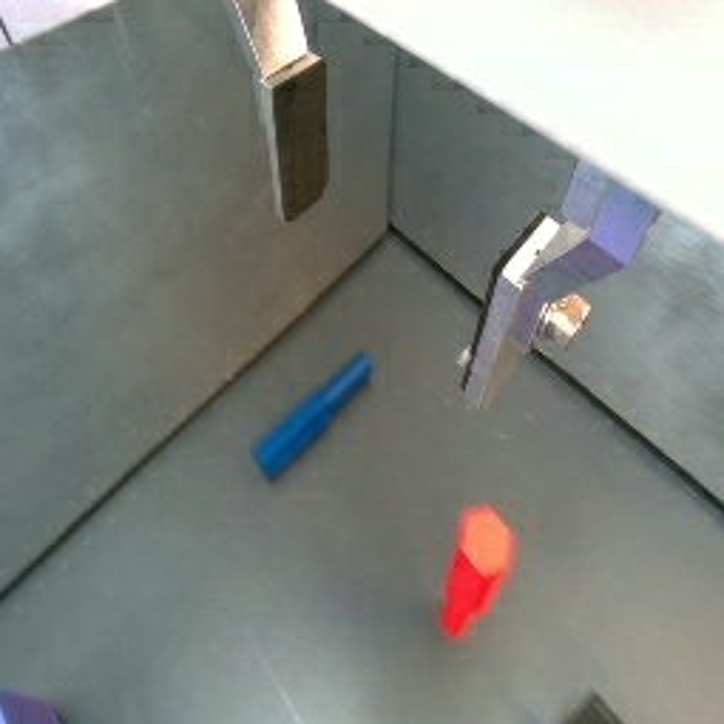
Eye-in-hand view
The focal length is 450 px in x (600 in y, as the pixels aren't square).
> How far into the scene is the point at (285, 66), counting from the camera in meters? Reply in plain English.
I'd say 0.117 m.
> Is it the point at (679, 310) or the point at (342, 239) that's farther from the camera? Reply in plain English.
That's the point at (342, 239).
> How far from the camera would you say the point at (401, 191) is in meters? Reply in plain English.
I'd estimate 0.415 m.
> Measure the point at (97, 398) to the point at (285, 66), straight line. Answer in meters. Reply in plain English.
Approximately 0.252 m.
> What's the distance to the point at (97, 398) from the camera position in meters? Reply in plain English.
Its depth is about 0.297 m.
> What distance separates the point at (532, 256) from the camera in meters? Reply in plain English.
It's 0.111 m away.
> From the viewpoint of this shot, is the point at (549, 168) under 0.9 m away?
yes
